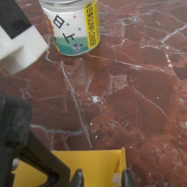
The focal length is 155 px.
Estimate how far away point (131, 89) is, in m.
0.203
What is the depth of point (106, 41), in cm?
27.0
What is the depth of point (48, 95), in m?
0.203
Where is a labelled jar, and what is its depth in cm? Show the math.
Position in the image: (70, 15)
Endpoints: (46, 18), (97, 10)
Size in the image = √((97 - 46)² + (18 - 10)²) = 52 px
Physical size ≈ 7.3 cm
Distance = focal length × physical size / size in the image = 155 × 7.3 / 52 = 21.8 cm
